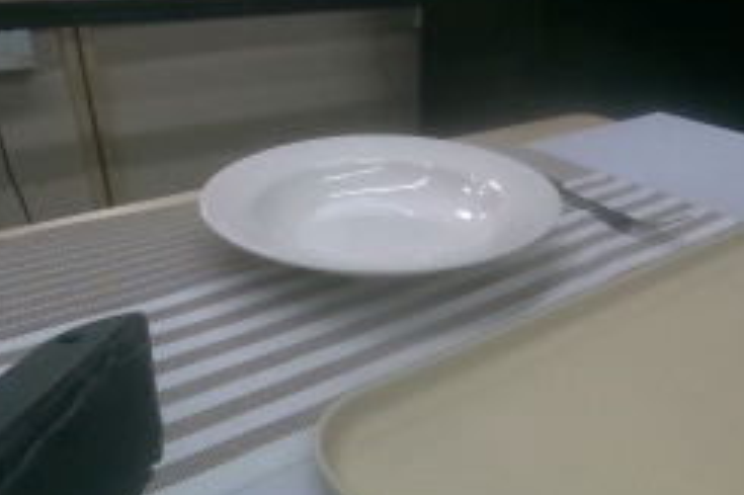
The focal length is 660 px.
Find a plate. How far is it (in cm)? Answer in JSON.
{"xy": [381, 204], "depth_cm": 45.1}
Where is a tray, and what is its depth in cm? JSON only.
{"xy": [605, 432], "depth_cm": 26.2}
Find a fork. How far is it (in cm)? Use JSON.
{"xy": [605, 208], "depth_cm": 47.3}
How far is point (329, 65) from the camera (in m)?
1.720
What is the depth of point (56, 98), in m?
1.346
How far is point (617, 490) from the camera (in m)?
0.235
